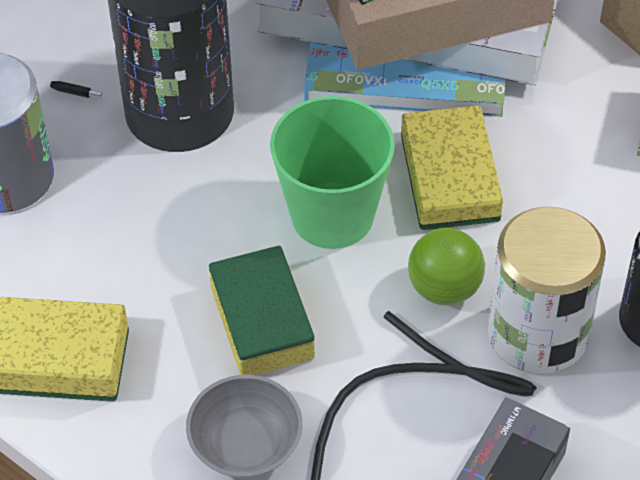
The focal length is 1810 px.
viewer distance to the ball seen at column 446, row 266 (metres): 1.30
the plug seen at column 75, row 89 camera depth (metres): 1.46
point-to-point distance the ball seen at column 446, row 266–the plug seen at column 75, row 89 (metres): 0.36
real distance the point at column 254, row 357 to the sponge seen at column 451, row 167 (metres): 0.22
the point at column 122, row 251–the point at column 356, row 22 distance (metres): 0.25
camera range to the sponge seen at column 451, row 167 (metres): 1.39
the point at column 226, row 441 distance from lens (metres): 1.27
camera-to-point at column 322, row 241 distance (metres): 1.37
